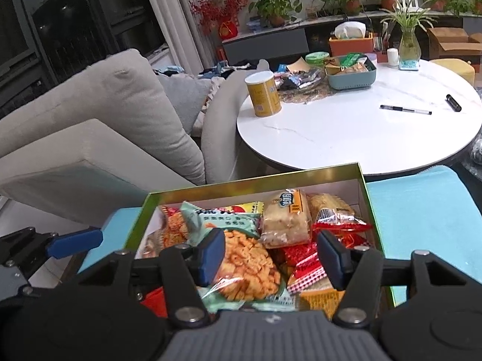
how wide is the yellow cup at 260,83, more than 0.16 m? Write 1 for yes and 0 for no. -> 0
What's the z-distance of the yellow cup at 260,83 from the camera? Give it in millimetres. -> 749 mm
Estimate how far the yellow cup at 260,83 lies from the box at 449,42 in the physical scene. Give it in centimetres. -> 168.1 cm
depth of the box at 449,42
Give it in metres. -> 1.546 m
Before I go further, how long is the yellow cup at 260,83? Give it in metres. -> 0.133 m
